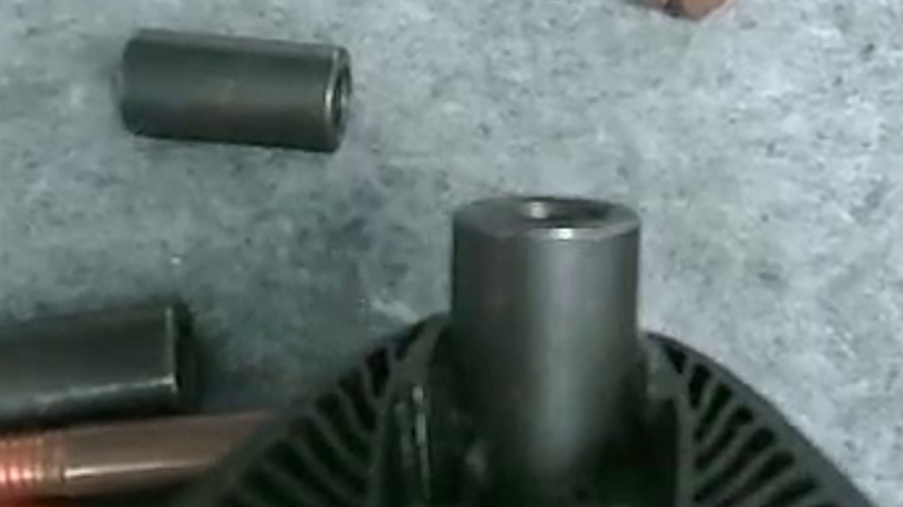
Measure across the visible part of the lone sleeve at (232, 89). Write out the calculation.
True span ~ 1.7 cm
Edge pixels: (228, 143), (237, 39)
Apparent span = sqrt((237 - 228)**2 + (143 - 39)**2) = 104 px
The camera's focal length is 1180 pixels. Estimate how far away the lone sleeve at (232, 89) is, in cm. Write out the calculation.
Depth = focal length * true span / apparent span = 1180 * 1.7 / 104 = 19.3 cm
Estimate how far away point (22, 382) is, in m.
0.155
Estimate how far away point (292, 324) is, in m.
0.177
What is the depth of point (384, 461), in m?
0.104
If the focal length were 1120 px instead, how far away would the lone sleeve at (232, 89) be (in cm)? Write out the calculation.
Depth = focal length * true span / apparent span = 1120 * 1.7 / 104 = 18.3 cm
